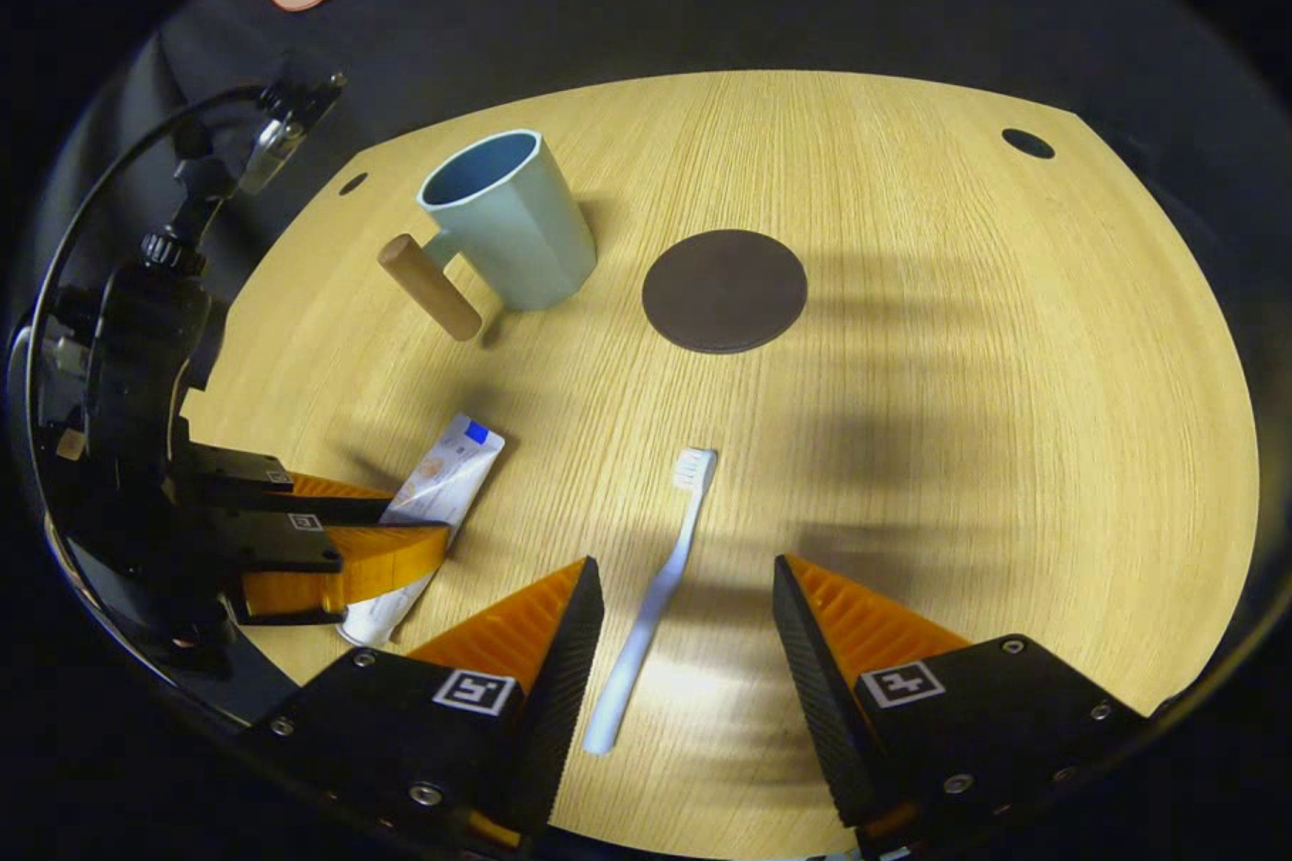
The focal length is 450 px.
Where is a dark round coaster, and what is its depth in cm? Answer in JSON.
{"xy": [724, 293], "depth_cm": 23.1}
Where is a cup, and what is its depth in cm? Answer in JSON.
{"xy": [496, 201], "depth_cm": 18.5}
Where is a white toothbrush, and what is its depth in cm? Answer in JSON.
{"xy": [692, 475], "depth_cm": 18.8}
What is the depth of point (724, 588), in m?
0.164
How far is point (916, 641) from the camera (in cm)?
8.1
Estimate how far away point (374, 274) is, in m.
0.324
